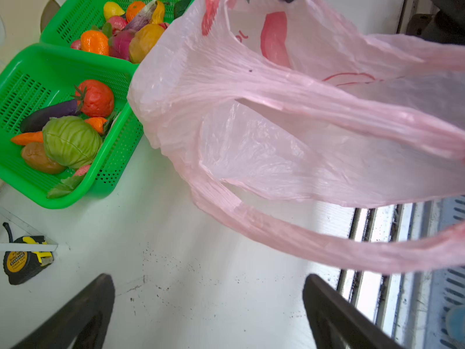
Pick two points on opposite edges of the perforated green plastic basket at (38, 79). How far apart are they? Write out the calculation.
Actual size: about 26.5 cm
Edge pixels: (17, 189), (105, 56)
Size in pixels = sqrt((105 - 17)^2 + (189 - 56)^2) = 159 px
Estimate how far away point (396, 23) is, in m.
0.377
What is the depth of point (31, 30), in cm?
45.7
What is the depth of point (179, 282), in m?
0.307
